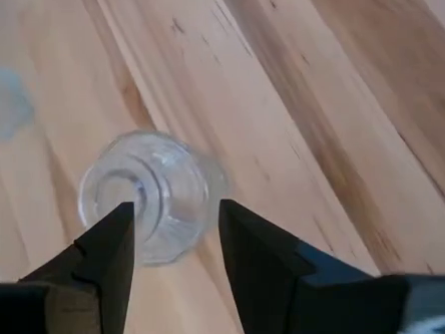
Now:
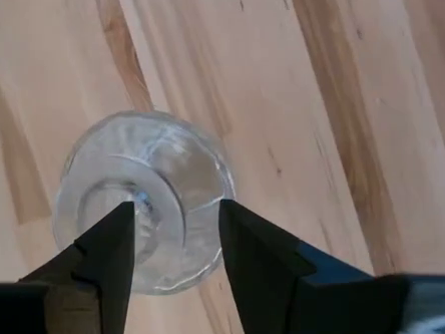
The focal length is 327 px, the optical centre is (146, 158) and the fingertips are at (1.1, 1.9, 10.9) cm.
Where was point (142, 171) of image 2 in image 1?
[143, 168]
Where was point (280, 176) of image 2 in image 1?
[269, 180]
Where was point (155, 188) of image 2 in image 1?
[153, 182]
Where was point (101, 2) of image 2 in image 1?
[118, 75]
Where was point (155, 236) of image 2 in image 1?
[152, 220]
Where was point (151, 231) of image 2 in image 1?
[149, 216]
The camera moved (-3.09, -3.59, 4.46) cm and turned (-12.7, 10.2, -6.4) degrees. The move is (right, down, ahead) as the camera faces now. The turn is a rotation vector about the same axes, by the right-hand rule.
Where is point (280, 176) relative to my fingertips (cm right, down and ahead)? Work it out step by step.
Same point in image 1: (269, 180)
Lens distortion: small
Without the rotation = (269, 180) rotated by (12.7, -10.2, 6.4) degrees = (207, 118)
Shift in x = 207 - 280 = -73 px
Pixels from centre = 207 - 146 = 61 px
Depth = (focal length * move right - pixels from centre * move ahead) / shift = (327 * (-3.09) - 61 * 4.46) / (-73) = (-1010.43 - 272.06) / (-73) = -1282.49 / (-73) = 17.6 cm
Right of the camera = (x - centre x) * depth / focal length = (280 - 146) * 17.6 / 327 = 7.2 cm
Down from the camera = (y - centre y) * depth / focal length = (176 - 158) * 17.6 / 327 = 1.0 cm
From the fingertips = (right, down, depth) - fingertips = (7.2, 1.0, 17.6) - (1.1, 1.9, 10.9) = (6.1, -0.9, 6.7) cm
Between the fingers? no
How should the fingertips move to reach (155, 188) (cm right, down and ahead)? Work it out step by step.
Same point in image 1: (153, 182)
Lens distortion: small
Without the rotation = (153, 182) rotated by (12.7, -10.2, 6.4) degrees = (95, 106)
Shift in y = 106 - 188 = -82 px
Pixels from centre = 106 - 158 = -52 px
Depth = (focal length * move down - pixels from centre * move ahead) / shift = (327 * (-3.59) - (-52) * 4.46) / (-82) = (-1173.93 - (-231.92)) / (-82) = -942.01 / (-82) = 11.5 cm
Right of the camera = (x - centre x) * depth / focal length = (155 - 146) * 11.5 / 327 = 0.3 cm
Down from the camera = (y - centre y) * depth / focal length = (188 - 158) * 11.5 / 327 = 1.1 cm
From the fingertips = (right, down, depth) - fingertips = (0.3, 1.1, 11.5) - (1.1, 1.9, 10.9) = (-0.8, -0.8, 0.6) cm
Between the fingers? maybe
